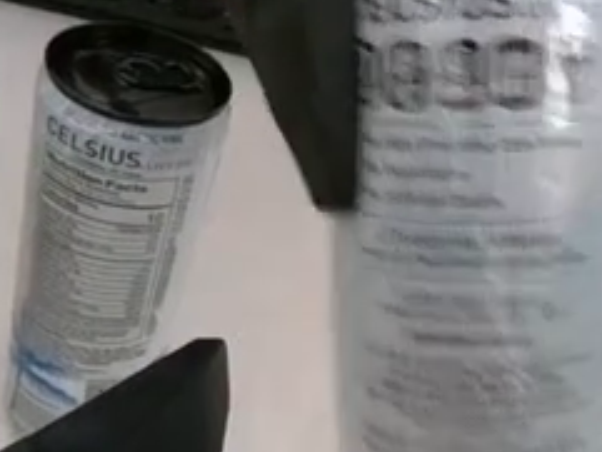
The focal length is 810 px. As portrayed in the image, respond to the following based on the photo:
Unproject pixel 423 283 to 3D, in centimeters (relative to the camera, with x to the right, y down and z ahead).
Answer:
(2.2, 1.0, 14.0)

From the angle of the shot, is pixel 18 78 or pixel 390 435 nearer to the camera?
pixel 390 435

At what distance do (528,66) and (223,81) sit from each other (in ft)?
0.437

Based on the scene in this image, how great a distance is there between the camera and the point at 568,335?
0.138m

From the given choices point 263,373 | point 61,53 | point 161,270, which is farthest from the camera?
point 263,373

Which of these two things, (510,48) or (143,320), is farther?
(143,320)

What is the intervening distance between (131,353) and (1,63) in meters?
0.283

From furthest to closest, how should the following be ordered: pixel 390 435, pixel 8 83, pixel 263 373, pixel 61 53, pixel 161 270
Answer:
pixel 8 83 → pixel 263 373 → pixel 161 270 → pixel 61 53 → pixel 390 435

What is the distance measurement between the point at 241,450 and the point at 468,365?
8.37 inches

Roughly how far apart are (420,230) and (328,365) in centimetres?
25.4

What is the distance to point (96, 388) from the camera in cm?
28.5

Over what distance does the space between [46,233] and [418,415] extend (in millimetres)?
146

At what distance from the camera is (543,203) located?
133 millimetres

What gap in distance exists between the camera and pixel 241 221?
44.8cm

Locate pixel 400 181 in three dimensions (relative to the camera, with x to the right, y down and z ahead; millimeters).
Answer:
(18, -8, 139)

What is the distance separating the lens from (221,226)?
439 millimetres

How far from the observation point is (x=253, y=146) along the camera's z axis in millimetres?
508

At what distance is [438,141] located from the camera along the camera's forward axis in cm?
13.5

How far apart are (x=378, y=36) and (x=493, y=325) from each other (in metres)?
0.053

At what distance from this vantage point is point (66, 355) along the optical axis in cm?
27.5

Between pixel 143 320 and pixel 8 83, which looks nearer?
pixel 143 320

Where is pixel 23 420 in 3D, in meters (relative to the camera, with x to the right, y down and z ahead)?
(-0.101, 0.072, 0.305)

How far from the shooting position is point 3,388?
0.325m
